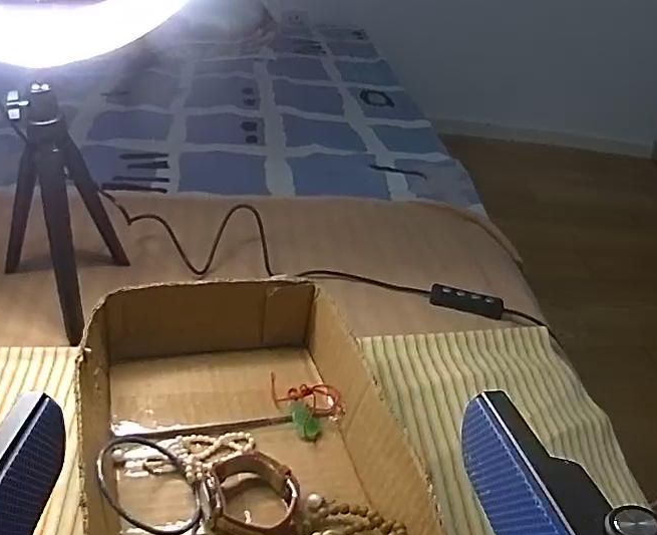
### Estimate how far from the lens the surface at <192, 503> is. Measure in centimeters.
about 35.1 centimeters

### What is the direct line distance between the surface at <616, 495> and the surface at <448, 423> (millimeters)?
about 141 millimeters

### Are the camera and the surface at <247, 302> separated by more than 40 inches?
no

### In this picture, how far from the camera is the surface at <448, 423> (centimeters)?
about 43.4 centimeters

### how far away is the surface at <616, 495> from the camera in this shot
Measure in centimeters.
about 39.5 centimeters

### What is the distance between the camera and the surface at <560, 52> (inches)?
about 68.9 inches

